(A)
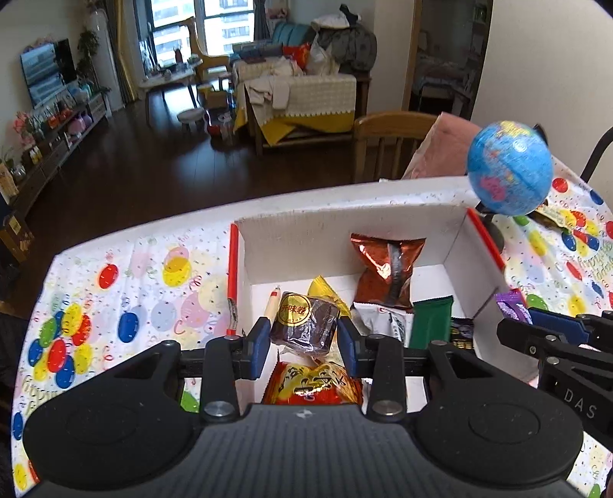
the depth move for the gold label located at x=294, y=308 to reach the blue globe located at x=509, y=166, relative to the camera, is farther
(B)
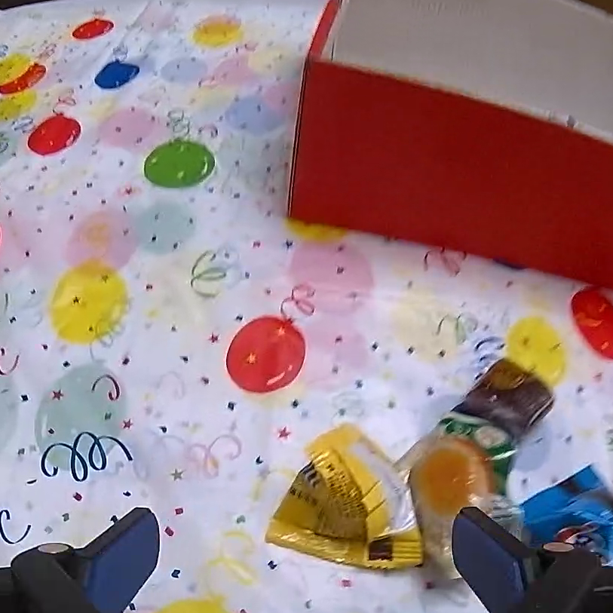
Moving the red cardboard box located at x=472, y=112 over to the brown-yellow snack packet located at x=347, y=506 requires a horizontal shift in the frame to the left.
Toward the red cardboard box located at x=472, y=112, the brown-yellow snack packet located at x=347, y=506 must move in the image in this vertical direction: up.
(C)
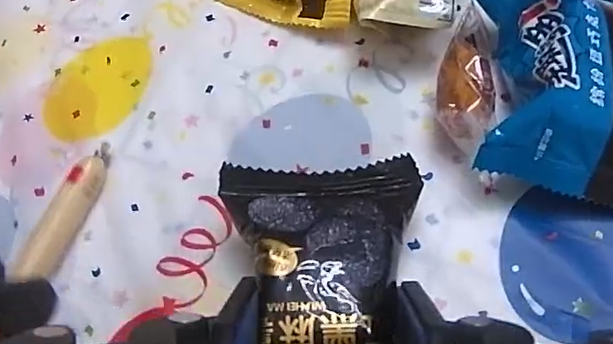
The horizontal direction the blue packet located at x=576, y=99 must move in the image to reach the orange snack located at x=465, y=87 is left.
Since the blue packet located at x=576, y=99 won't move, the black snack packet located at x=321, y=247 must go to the right in the image to meet it.
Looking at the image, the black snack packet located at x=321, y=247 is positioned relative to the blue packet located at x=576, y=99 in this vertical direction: down.
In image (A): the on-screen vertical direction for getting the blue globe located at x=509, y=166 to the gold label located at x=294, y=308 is down
